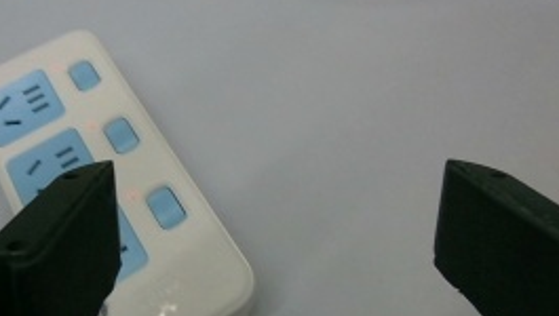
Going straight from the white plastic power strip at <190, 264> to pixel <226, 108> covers 99 mm.
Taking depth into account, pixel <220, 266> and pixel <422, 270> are 93 mm apart.
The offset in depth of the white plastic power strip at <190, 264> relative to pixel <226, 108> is -72 mm.
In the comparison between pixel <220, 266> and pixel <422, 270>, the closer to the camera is pixel <220, 266>.
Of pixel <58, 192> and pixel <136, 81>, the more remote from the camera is pixel <136, 81>.
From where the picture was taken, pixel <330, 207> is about 222 mm away.
